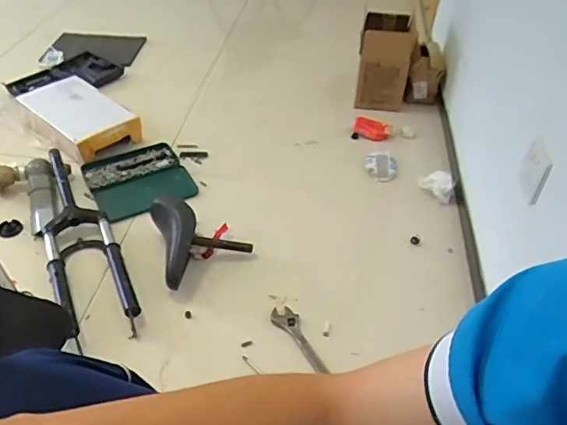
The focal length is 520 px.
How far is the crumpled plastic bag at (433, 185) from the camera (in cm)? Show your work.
Edges: (418, 184), (454, 184)
Real size ~ 9.2 cm
Apparent size = 454 - 418 = 36 px
Depth = focal length * real size / apparent size = 520 * 9.2 / 36 = 132.9 cm
